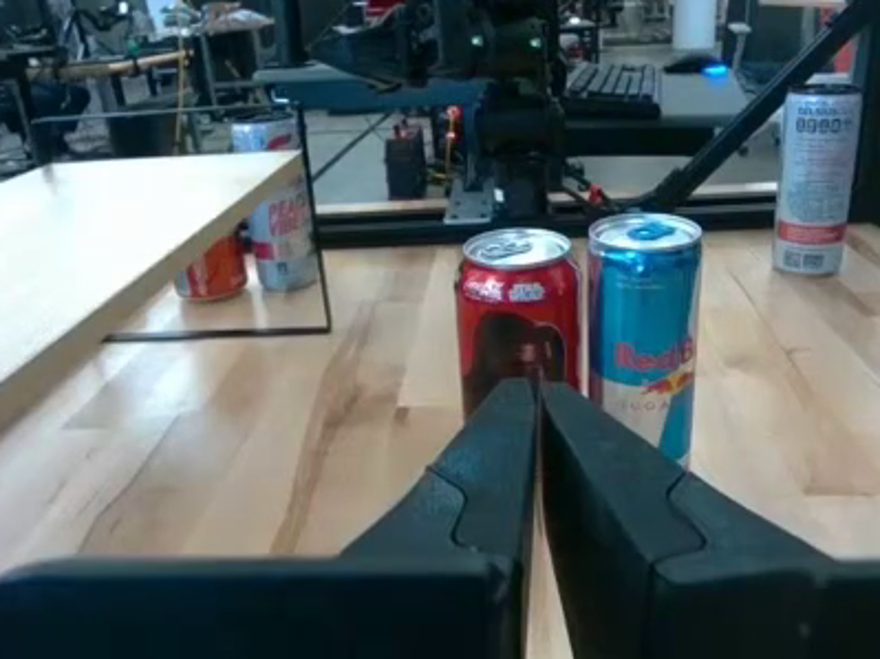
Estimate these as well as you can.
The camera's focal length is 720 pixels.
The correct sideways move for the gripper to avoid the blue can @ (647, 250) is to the left.
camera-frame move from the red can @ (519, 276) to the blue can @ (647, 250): 2.2 in to the right, 0.4 in up and 0.8 in back
